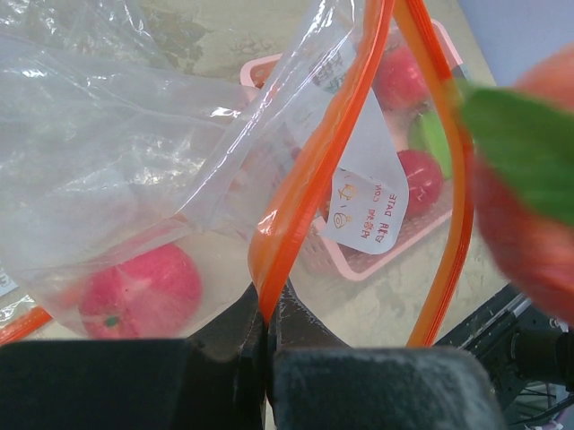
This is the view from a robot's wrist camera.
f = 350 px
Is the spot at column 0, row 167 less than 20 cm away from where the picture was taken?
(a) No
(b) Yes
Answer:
(a) No
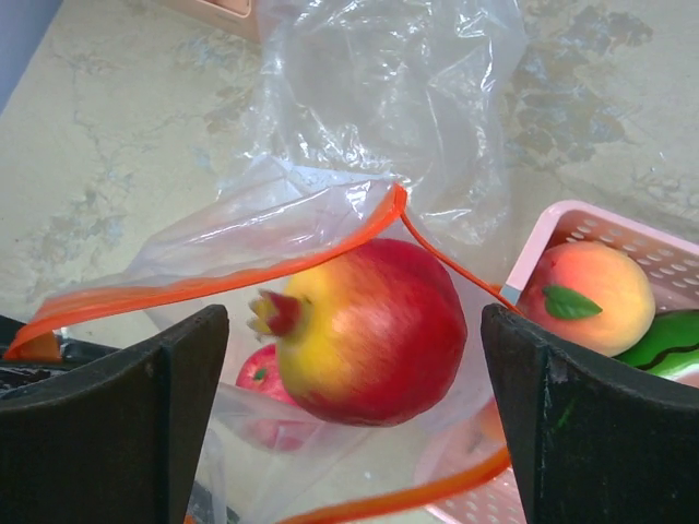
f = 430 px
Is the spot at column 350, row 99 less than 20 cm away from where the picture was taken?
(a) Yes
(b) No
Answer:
(b) No
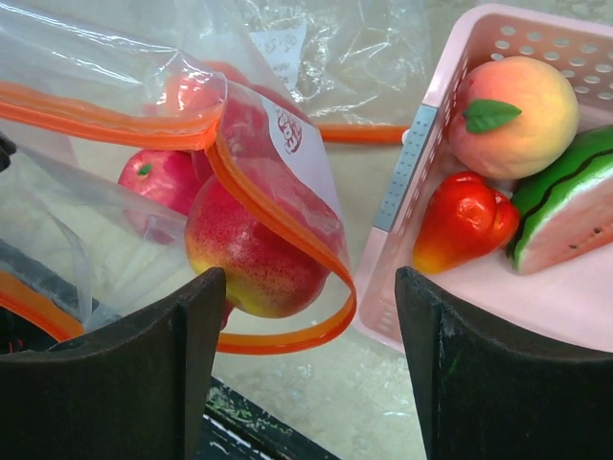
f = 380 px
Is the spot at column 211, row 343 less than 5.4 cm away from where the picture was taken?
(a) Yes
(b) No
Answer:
(b) No
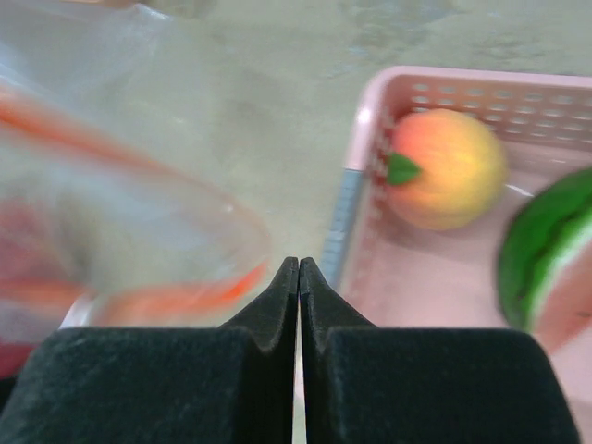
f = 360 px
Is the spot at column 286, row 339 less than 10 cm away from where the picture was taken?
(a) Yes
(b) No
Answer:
(a) Yes
